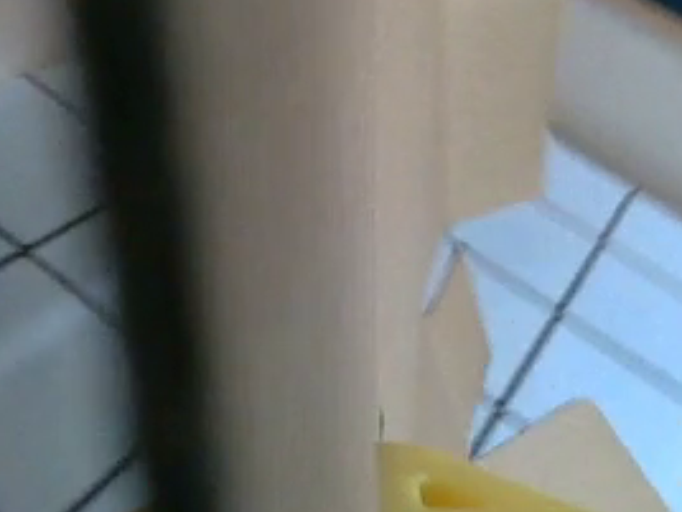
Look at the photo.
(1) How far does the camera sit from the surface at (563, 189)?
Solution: 0.669 m.
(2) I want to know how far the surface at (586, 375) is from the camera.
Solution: 0.520 m.
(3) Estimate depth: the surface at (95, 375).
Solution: 0.396 m.
